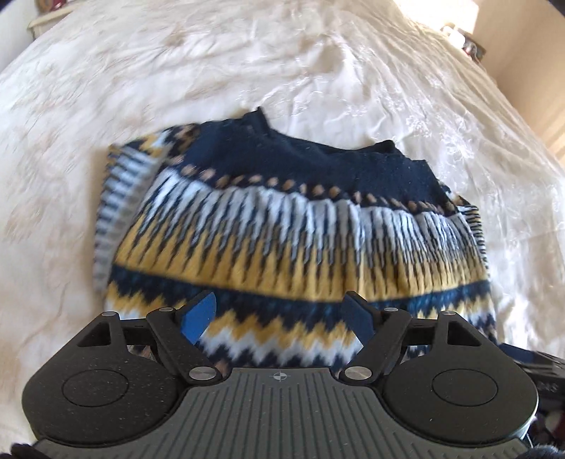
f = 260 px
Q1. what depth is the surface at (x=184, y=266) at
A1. 18.0 cm.

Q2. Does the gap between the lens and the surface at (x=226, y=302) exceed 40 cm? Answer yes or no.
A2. No.

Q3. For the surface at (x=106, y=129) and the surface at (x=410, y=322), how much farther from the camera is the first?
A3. 14.4 cm.

